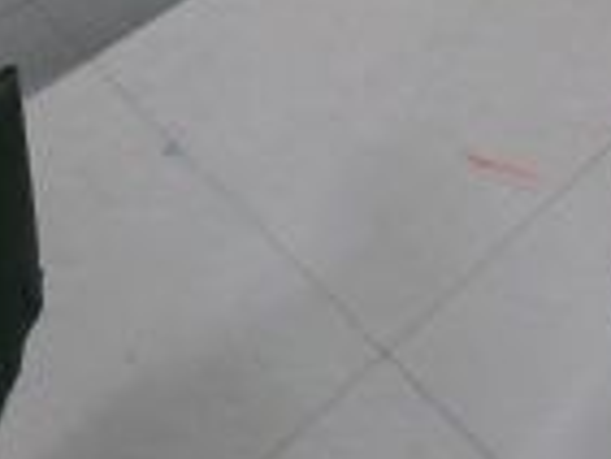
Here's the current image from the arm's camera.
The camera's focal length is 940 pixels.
In this picture, how far from the camera is the spot at pixel <331, 274>?

Somewhere near 15.2 cm.

How far is the spot at pixel <158, 153> located from the spot at pixel <344, 370>?

Best guess: 4.9 cm.

Does the spot at pixel <405, 201> lie beyond 40 cm of the camera?

no

For this image, determine the depth of the spot at pixel <158, 153>.

It's roughly 15.9 cm from the lens.

Quick one: depth of the spot at pixel <301, 300>?

Roughly 14.9 cm.

dist the spot at pixel <214, 261> to the spot at pixel <331, 274>?

Close to 1.9 cm.

Can you measure the spot at pixel <179, 322> to the spot at pixel <405, 201>?

About 4.4 cm, straight-line.

